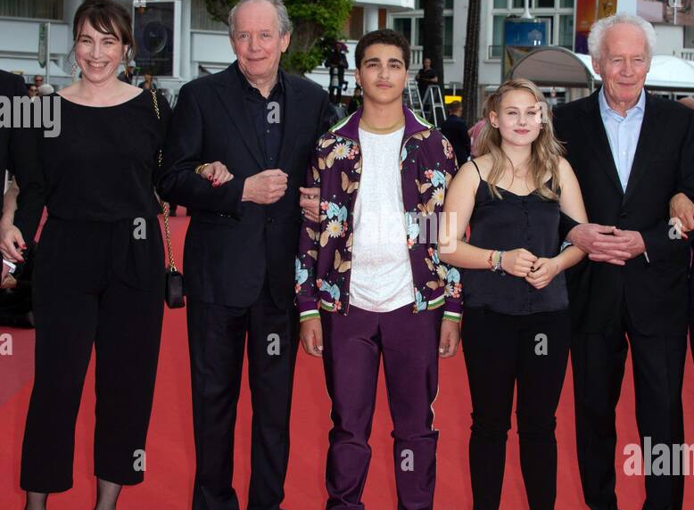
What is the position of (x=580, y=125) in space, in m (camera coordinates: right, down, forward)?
(0.94, -0.52, 5.18)

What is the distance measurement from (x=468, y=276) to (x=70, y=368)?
1607 mm

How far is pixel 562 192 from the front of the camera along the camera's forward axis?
5070mm

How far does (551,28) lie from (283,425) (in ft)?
165

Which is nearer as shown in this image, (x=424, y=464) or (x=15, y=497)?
(x=424, y=464)

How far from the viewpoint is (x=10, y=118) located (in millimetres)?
5016

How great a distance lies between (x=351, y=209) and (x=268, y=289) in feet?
1.53

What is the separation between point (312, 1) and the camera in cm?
3411

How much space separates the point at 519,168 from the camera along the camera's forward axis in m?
5.08

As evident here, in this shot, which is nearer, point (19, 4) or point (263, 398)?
point (263, 398)

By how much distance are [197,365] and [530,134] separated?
5.33ft

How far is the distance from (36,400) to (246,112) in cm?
142

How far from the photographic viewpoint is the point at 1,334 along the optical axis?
36.2ft

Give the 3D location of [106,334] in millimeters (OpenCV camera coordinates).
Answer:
(-954, 318, 5177)

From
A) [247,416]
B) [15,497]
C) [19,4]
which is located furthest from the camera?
[19,4]

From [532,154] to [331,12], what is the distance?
29.9m

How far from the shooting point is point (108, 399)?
525 centimetres

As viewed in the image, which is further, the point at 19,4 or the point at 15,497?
the point at 19,4

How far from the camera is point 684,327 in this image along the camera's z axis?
5071 mm

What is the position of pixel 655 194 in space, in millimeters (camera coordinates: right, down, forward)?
(1210, -237, 5022)

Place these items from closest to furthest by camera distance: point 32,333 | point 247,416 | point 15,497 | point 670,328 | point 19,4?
point 670,328 < point 15,497 < point 247,416 < point 32,333 < point 19,4

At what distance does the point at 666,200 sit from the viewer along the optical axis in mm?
5058

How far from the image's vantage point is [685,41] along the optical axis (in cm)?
5155
